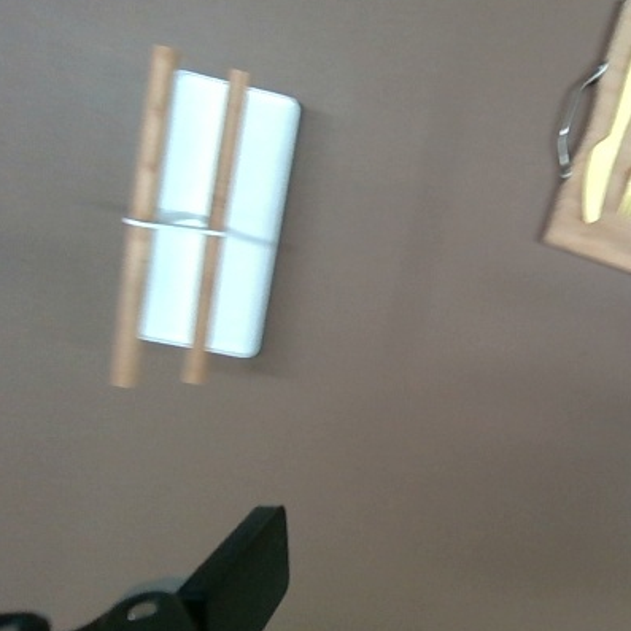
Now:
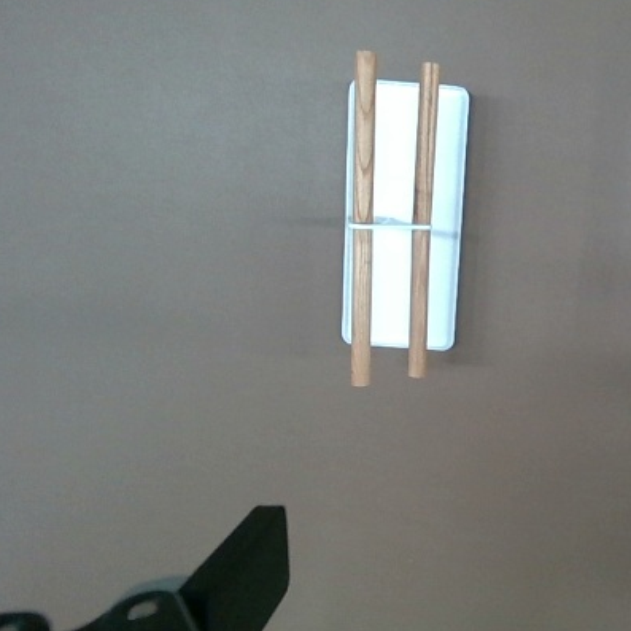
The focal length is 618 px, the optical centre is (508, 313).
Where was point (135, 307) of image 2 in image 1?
out of view
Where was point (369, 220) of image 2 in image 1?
[151, 218]
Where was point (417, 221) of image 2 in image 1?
[210, 226]
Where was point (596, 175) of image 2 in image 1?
[419, 205]
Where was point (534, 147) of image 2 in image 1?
[361, 168]
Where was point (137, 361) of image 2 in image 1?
out of view
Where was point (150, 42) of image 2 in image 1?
out of view
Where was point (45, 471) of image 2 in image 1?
out of view
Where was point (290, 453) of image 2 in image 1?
[61, 446]
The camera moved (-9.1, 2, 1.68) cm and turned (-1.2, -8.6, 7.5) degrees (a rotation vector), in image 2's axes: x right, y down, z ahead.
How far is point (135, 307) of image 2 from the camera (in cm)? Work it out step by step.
Match in image 1: out of view, so can't triangulate
Depth ≈ 57.2 cm
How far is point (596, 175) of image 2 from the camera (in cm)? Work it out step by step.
Match in image 1: (419, 205)
Lens distortion: small
With the camera's turn undone = (419, 205) rotated by (1.2, 8.6, -7.5) degrees = (498, 199)
Disparity in x = 498 − 596 = -98 px
Pixels from centre = 498 − 508 = -10 px
Depth = (focal length × move right − pixels from centre × move ahead) / disparity = (618 × (-9.1) − (-10) × 1.68) / (-98) = (-5623.8 − (-16.8)) / (-98) = -5607 / (-98) = 57.2 cm
